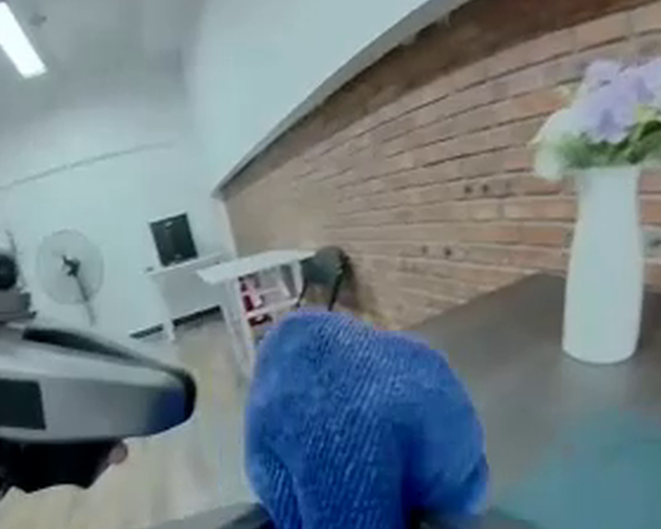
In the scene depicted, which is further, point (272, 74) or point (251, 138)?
point (251, 138)

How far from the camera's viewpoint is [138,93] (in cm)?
366.4

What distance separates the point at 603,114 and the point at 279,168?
6.930ft

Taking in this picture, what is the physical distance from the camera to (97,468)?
5.58 inches

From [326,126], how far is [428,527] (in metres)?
1.695

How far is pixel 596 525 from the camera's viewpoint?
174mm

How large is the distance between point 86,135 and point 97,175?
1.535 feet

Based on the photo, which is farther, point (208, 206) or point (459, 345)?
point (208, 206)

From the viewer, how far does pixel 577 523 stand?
18.2 centimetres

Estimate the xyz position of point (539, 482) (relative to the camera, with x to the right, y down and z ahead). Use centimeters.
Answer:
(17.3, 17.3, 23.0)

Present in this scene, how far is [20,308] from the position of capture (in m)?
0.155

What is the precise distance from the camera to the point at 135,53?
11.849 ft

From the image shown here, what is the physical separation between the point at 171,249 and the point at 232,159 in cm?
139.4

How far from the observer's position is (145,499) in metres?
1.259

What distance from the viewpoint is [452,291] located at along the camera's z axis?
111.2cm

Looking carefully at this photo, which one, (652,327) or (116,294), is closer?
(652,327)

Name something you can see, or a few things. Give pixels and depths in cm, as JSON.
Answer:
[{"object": "blue cloth", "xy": [348, 433], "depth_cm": 8.0}]

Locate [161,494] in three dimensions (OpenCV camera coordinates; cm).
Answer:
(-76.5, 98.7, 128.5)
